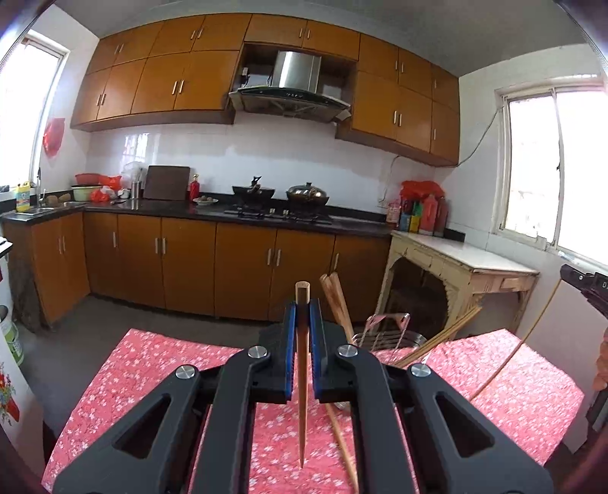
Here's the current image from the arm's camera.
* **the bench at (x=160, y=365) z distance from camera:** 0.35m
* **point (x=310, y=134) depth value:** 1.84m
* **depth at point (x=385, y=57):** 1.39m
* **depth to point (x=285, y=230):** 1.44m
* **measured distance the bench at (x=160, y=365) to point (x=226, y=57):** 1.87m
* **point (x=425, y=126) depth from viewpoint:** 1.60m
